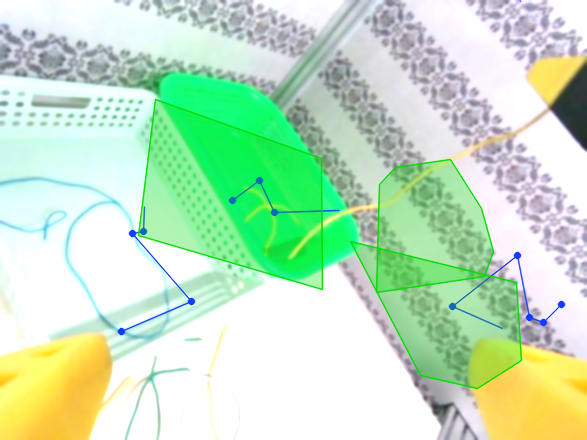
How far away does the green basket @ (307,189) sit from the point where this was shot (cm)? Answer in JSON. {"value_cm": 68.6}
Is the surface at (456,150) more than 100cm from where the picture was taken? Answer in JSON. {"value": false}
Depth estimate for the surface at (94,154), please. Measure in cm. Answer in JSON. {"value_cm": 49.7}
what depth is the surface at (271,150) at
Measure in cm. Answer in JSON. {"value_cm": 72.0}
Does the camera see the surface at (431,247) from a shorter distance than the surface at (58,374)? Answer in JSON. {"value": false}
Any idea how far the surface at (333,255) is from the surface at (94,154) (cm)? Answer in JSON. {"value_cm": 37.4}
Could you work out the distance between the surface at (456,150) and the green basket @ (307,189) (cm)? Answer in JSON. {"value_cm": 27.0}
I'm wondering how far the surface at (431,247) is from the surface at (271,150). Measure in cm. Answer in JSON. {"value_cm": 36.2}
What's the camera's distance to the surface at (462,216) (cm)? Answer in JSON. {"value_cm": 63.9}
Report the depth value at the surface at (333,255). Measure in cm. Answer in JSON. {"value_cm": 56.1}
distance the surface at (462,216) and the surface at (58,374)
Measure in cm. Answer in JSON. {"value_cm": 67.0}
